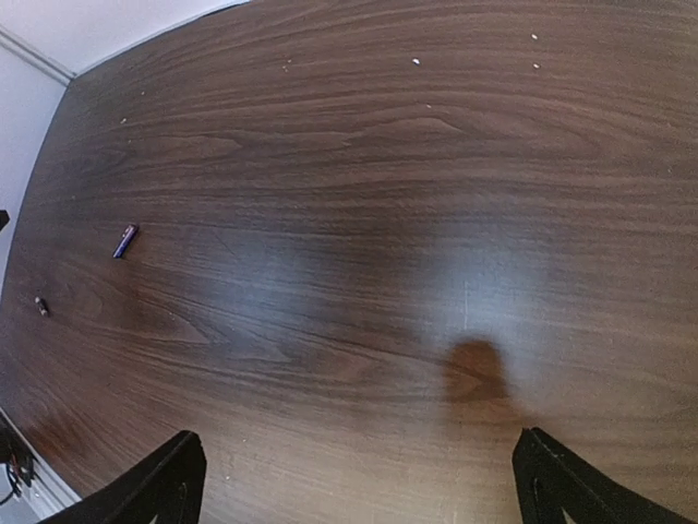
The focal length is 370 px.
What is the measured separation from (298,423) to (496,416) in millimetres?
143

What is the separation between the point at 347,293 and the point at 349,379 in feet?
0.20

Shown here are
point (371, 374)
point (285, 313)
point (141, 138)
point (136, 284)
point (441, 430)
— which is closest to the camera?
point (441, 430)

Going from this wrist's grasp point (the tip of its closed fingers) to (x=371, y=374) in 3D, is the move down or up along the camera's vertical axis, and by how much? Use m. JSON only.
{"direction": "down", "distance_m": 0.025}

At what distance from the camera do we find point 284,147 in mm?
320

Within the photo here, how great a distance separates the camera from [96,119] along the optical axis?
0.48 m

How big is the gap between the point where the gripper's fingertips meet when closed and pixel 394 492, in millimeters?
173

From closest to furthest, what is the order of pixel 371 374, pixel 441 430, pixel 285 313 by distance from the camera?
pixel 441 430
pixel 371 374
pixel 285 313

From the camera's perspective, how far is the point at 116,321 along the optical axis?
1.145ft

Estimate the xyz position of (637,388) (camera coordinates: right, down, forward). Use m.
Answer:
(0.189, 0.086, 0.187)

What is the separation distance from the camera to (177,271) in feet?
1.08

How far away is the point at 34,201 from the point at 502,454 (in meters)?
0.81

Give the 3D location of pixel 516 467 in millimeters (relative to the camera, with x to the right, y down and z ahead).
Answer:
(48, 61, 90)

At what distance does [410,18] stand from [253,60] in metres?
0.18

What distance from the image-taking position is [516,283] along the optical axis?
0.23m

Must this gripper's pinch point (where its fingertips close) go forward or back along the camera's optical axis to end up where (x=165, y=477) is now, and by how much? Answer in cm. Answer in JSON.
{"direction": "back", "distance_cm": 2.2}

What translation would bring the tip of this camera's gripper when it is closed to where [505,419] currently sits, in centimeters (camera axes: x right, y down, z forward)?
(9.7, 5.0, 12.1)

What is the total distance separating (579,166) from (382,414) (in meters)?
0.23

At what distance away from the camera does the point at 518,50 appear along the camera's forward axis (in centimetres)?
26.8

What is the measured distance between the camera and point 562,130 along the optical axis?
24.2cm

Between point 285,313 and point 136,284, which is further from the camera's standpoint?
point 136,284

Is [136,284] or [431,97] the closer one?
[431,97]

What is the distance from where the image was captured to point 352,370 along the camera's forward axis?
0.26 meters

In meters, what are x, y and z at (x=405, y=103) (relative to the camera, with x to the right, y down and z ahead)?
(0.043, -0.131, 0.290)

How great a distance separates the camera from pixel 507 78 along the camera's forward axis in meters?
0.27

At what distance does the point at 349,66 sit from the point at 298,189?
133 mm

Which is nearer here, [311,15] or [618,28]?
[618,28]
